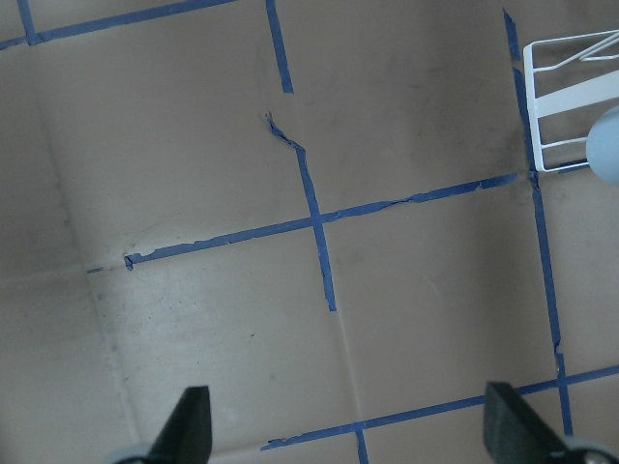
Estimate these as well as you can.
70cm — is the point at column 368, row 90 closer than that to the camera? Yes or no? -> Yes.
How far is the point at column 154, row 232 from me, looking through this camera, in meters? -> About 0.471m.
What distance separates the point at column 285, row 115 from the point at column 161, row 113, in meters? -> About 0.127m.
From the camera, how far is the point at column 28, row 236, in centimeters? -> About 46.6cm.
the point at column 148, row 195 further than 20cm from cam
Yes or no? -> Yes.
